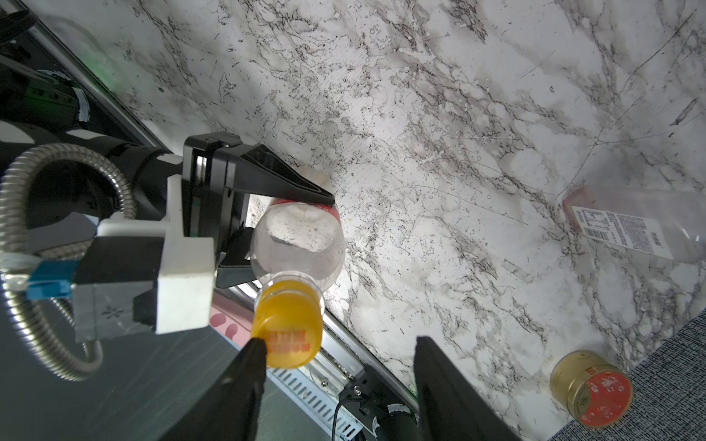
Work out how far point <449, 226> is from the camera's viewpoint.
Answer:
0.35m or so.
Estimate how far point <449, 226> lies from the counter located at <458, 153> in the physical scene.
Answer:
Estimated: 0.09m.
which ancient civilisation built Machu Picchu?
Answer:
Machu Picchu was built by the Inca in the 15th century.
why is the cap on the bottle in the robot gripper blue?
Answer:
It isn't blue, the cap on that bottle is yellow-orange.
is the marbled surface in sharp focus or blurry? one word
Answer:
Sharp
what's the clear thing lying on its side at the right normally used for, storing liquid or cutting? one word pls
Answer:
Storing
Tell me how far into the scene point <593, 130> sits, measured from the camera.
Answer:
I'd estimate 0.34m.
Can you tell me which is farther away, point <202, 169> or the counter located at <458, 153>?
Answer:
That's the counter located at <458, 153>.
